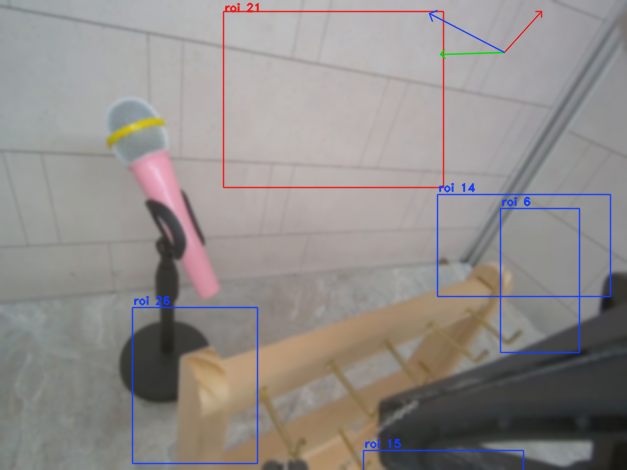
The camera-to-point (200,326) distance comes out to 486 millimetres.
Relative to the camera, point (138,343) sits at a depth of 420 millimetres.
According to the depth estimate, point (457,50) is 561 millimetres from the camera.
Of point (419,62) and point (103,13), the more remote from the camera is point (419,62).
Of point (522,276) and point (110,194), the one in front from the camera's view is point (110,194).
